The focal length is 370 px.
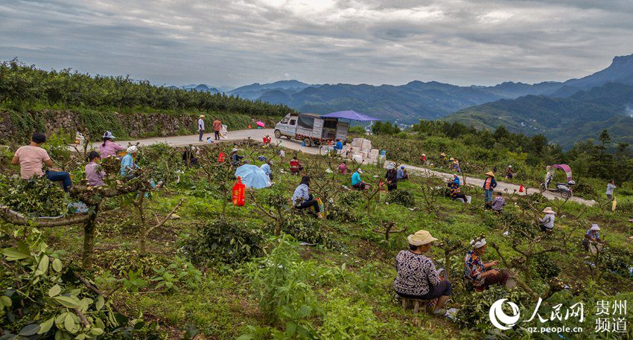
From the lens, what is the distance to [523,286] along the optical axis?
493 centimetres

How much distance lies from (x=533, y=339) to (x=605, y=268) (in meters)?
6.96

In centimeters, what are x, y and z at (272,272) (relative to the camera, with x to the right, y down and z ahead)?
(-51, 121, 440)

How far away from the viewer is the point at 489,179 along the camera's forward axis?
1515cm

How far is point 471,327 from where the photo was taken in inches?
202

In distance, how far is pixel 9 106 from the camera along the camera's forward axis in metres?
15.4

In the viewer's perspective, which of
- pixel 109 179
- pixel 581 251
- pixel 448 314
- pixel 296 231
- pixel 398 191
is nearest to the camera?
pixel 109 179

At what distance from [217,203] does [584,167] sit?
32.2 meters

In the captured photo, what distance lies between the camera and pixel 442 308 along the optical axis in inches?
225

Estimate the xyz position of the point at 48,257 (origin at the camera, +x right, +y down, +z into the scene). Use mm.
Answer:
(-1816, 596, 2535)

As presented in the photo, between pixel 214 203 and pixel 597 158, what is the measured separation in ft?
119

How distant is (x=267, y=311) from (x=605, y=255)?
977 centimetres

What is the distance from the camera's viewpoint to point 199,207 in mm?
8930

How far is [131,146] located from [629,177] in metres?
37.1

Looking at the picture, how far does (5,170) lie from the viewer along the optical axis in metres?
9.92

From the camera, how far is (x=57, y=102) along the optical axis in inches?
716

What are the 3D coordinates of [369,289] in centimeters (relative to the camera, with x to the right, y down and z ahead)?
(83, 189, 594)

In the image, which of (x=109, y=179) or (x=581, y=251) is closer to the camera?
(x=109, y=179)

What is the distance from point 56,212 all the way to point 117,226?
1070 millimetres

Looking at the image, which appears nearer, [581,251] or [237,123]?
[581,251]

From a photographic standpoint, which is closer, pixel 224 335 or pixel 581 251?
pixel 224 335

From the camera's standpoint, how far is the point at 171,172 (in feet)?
38.2

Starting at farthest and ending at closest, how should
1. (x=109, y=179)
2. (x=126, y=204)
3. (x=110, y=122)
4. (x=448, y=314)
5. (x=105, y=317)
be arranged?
1. (x=110, y=122)
2. (x=448, y=314)
3. (x=126, y=204)
4. (x=109, y=179)
5. (x=105, y=317)
